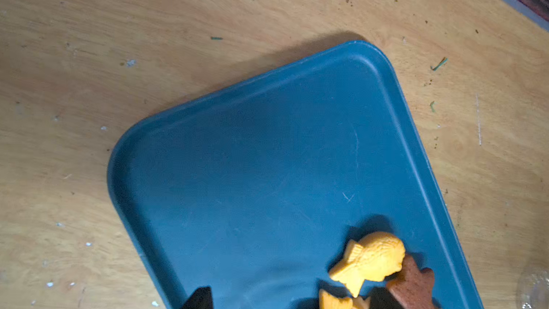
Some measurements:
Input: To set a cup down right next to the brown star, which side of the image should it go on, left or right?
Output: right
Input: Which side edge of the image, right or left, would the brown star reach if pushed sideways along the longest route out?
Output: left
